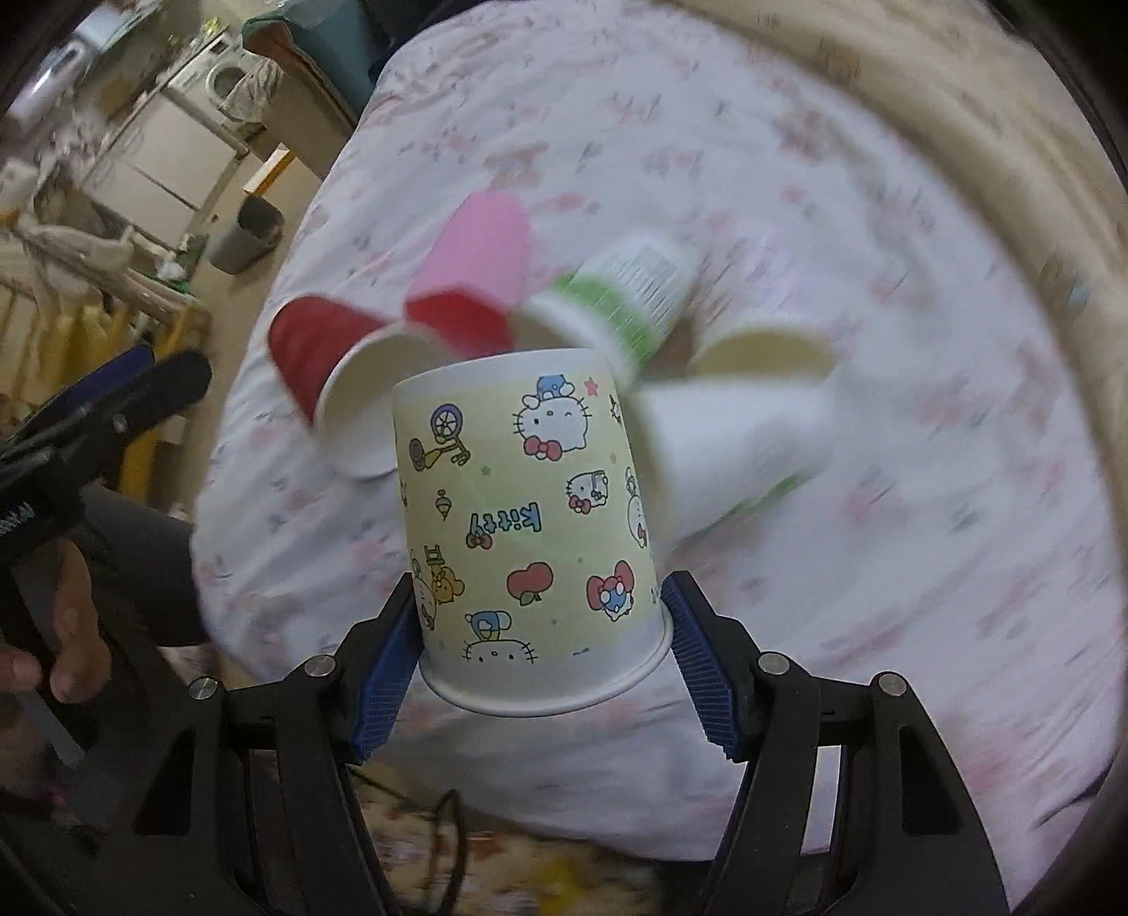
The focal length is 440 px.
### Which side of the white cup at (718, 447) needs a block so the cartoon cup at (542, 615) can't slide sideways into it, left or right, from the camera's view?
left

### If you sort the white cup at (718, 447) and the cartoon cup at (542, 615) by negative x ascending, which is at index 0, the white cup at (718, 447) or the cartoon cup at (542, 615)?
the white cup

